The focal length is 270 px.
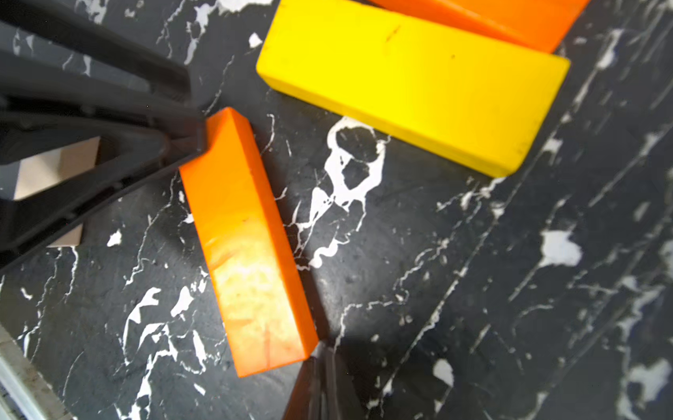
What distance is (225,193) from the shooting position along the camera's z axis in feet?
0.313

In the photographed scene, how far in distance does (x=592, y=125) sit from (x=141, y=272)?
0.594ft

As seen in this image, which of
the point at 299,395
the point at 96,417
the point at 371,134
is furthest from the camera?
the point at 96,417

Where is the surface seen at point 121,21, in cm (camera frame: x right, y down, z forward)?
(-10.9, -8.9, 13.1)

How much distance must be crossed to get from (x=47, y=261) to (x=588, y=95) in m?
0.246

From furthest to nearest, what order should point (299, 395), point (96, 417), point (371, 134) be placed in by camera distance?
point (96, 417), point (371, 134), point (299, 395)

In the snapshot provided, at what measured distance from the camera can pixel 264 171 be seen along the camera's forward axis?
0.105 metres

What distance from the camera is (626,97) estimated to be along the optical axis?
0.084 meters

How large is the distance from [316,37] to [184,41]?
2.86 inches

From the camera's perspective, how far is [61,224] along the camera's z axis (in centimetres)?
7.8

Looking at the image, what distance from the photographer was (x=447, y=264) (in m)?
0.091

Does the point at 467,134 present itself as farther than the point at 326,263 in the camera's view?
No

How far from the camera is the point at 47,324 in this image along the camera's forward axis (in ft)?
0.438

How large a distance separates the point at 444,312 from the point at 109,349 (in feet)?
0.508

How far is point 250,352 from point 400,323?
54 mm

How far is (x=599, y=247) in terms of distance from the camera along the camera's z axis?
82 millimetres

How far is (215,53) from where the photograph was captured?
11.7 cm

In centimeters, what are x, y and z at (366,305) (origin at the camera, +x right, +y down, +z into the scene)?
(1.0, 3.3, 9.7)

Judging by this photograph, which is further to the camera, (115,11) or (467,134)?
(115,11)

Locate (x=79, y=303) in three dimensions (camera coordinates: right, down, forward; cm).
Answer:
(-13.2, 4.5, 12.9)

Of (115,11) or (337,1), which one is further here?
(115,11)

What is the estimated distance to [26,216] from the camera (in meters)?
0.074

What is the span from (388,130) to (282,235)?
0.052m
